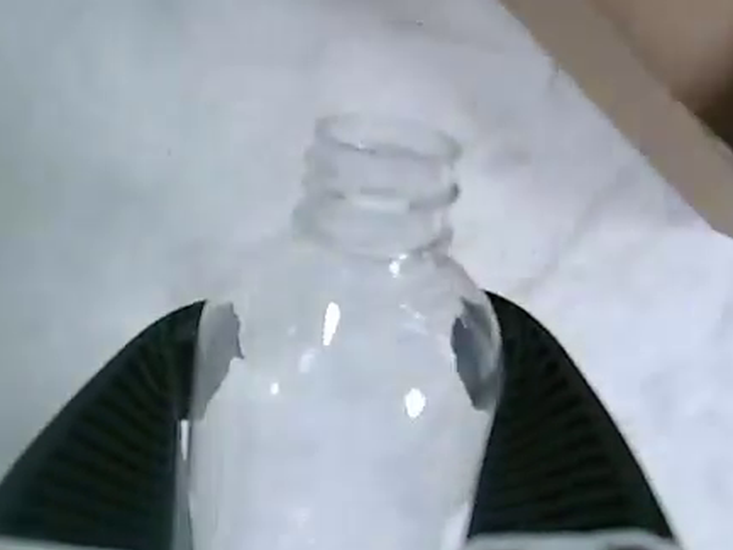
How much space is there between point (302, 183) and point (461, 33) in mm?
58

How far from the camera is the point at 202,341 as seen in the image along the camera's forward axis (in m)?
0.121

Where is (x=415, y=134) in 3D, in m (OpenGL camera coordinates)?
(0.013, 0.037, -0.199)

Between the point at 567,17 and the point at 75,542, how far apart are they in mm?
140

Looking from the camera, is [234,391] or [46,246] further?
[46,246]

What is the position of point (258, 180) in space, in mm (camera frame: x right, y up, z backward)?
(-29, 25, -204)

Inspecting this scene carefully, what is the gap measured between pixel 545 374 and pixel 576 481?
0.073 ft

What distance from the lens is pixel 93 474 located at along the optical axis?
9.3 centimetres

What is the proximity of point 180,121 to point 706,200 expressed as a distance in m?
0.136

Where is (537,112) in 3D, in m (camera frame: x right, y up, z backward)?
(0.046, 0.043, -0.202)

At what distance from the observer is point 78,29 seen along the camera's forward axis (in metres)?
0.194

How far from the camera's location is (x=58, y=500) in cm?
8.9

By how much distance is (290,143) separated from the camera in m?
0.202

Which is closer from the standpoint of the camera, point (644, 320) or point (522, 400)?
point (522, 400)

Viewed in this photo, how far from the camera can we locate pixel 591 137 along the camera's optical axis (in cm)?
20.4

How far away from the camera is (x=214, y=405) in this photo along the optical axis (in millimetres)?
114

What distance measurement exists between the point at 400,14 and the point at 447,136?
3.4cm

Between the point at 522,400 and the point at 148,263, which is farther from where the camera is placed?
the point at 148,263

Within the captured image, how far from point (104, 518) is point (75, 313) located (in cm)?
13.2

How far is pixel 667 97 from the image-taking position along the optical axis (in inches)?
6.06

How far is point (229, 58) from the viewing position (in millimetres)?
197
